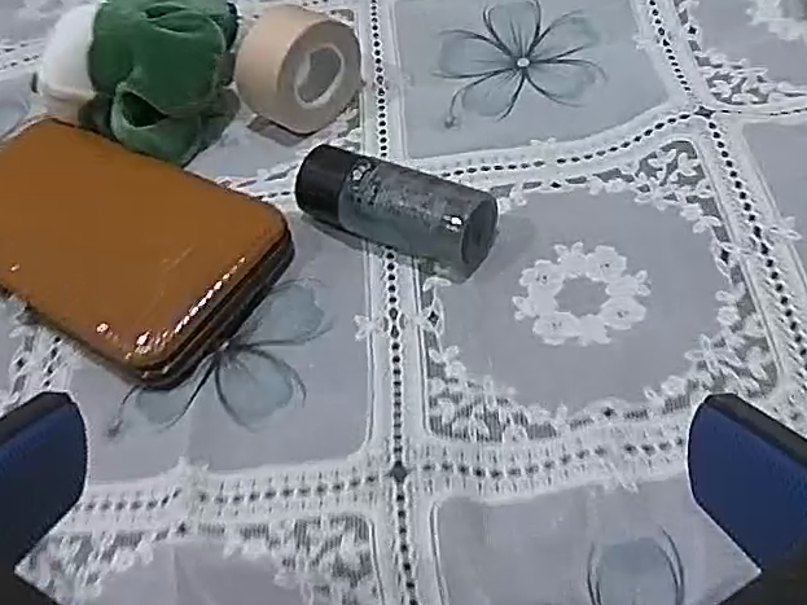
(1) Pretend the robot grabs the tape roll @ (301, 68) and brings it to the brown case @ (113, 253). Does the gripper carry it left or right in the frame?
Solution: Left
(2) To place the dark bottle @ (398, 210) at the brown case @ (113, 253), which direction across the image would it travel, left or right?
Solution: Left
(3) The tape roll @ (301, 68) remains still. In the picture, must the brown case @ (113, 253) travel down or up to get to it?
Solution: Up
